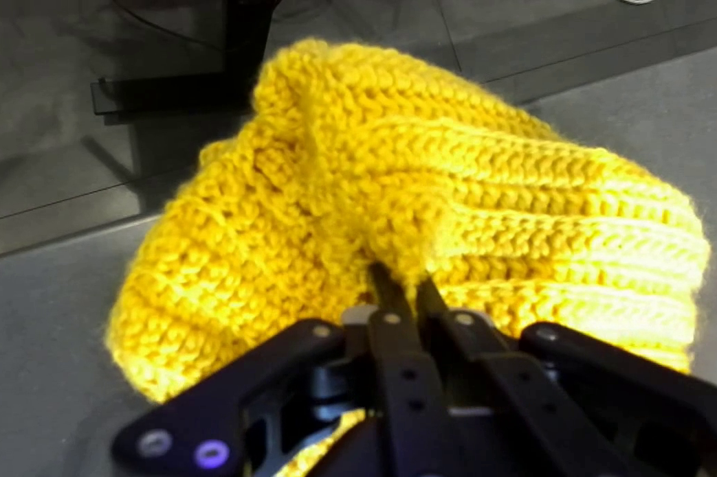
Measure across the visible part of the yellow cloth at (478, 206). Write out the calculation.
Actual size ≈ 19.6 cm
Edges: (154, 225), (686, 195)
Size in pixels = √((686 - 154)² + (225 - 195)²) = 533 px
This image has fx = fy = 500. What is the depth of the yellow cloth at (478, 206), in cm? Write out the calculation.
Distance = focal length · actual size / size in pixels = 500 · 19.6 / 533 = 18.4 cm
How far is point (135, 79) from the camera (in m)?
0.997
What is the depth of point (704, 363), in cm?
22.3
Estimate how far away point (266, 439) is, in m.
0.100
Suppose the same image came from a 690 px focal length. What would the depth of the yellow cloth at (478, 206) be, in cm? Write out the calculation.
Distance = focal length · actual size / size in pixels = 690 · 19.6 / 533 = 25.4 cm
